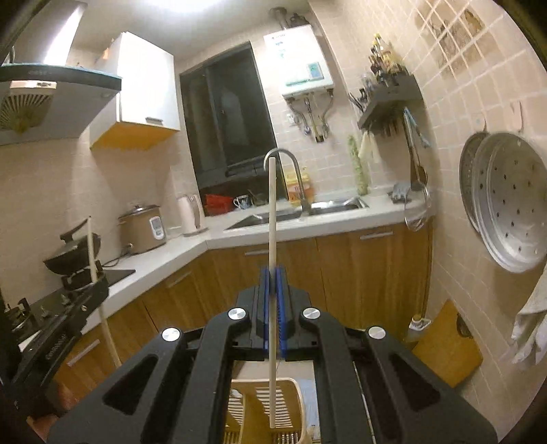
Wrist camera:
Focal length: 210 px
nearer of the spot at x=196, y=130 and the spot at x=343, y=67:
The spot at x=343, y=67
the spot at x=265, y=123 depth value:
5 ft
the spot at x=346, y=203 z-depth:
4 ft
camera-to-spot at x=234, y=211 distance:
5 ft
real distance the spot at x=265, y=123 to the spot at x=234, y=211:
2 ft
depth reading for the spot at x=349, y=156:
4 ft
